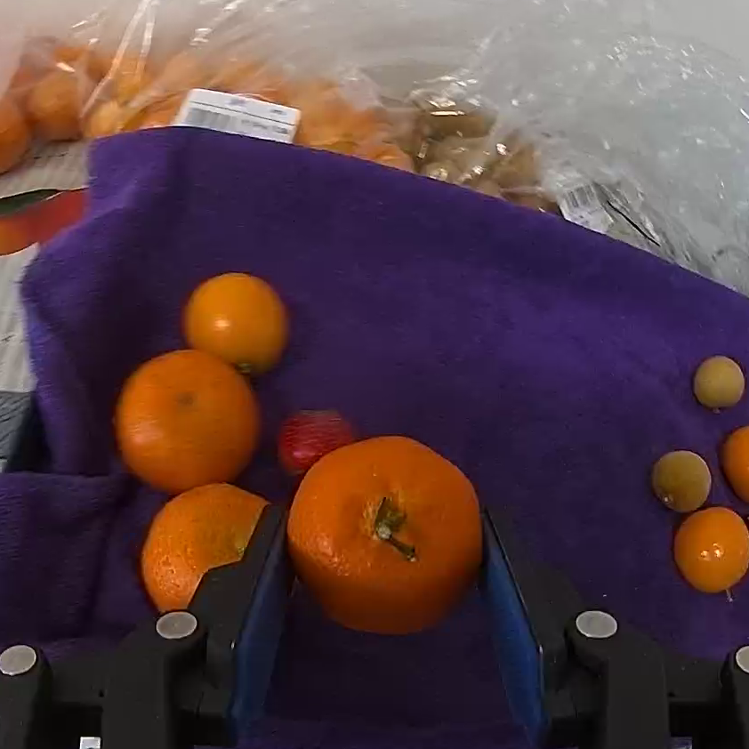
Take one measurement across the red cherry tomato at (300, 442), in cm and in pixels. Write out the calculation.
Physical size ~ 2.1 cm
Edges: (278, 457), (341, 415)
Apparent size = sqrt((341 - 278)**2 + (457 - 415)**2) = 76 px
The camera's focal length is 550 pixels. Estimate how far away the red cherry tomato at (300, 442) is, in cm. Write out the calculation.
Distance from the camera = focal length * physical size / apparent size = 550 * 2.1 / 76 = 15.2 cm
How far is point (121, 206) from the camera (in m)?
0.16
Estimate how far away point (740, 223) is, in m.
0.32
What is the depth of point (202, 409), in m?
0.14
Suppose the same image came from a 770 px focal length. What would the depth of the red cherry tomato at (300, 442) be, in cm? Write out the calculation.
Distance from the camera = focal length * physical size / apparent size = 770 * 2.1 / 76 = 21.3 cm
